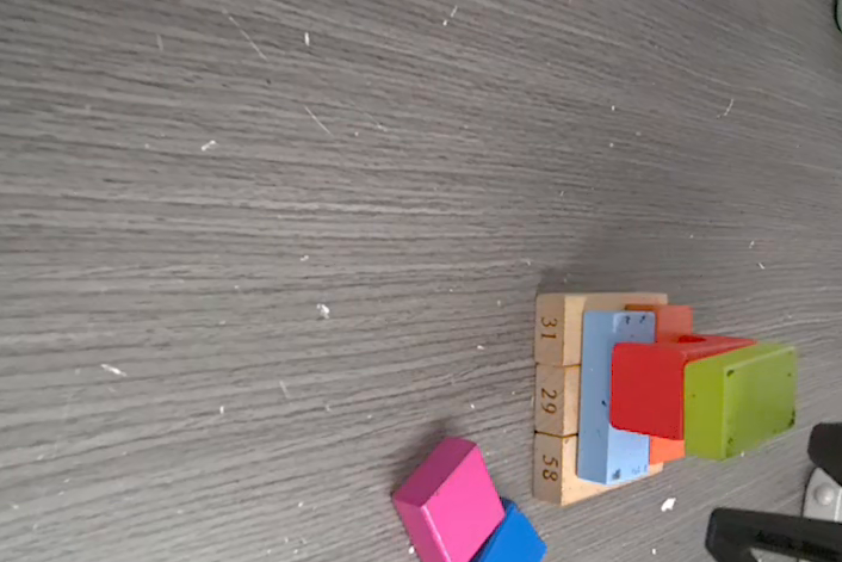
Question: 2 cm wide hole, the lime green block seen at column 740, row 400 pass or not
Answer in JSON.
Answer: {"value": false}

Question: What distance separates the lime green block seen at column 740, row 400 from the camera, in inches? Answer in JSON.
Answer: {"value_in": 10.7}

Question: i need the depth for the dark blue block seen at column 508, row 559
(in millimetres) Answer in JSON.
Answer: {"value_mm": 279}

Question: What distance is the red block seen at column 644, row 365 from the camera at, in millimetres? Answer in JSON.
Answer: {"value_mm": 288}

